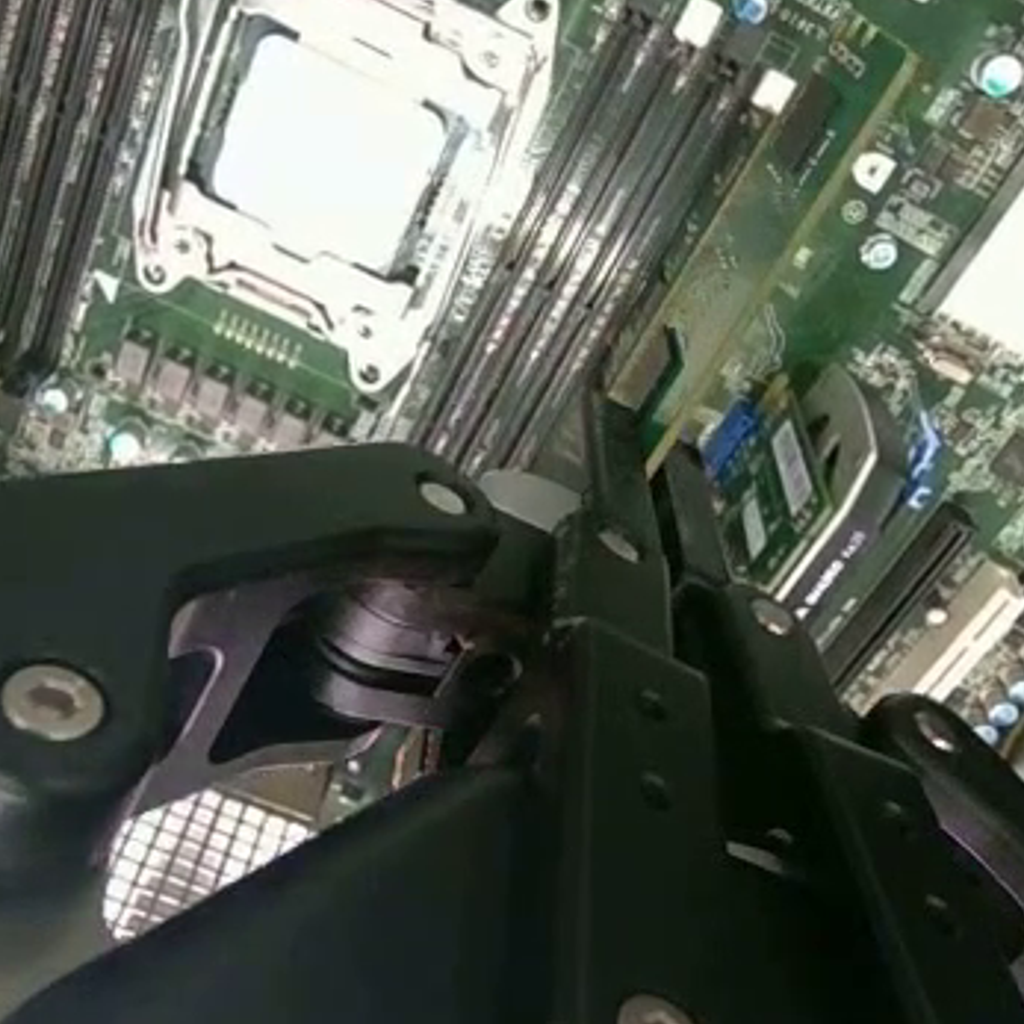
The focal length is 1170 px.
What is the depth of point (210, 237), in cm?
27.2
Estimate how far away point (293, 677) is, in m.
0.11
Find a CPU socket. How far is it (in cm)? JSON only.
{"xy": [346, 119], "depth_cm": 25.2}
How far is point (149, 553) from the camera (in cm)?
9.0
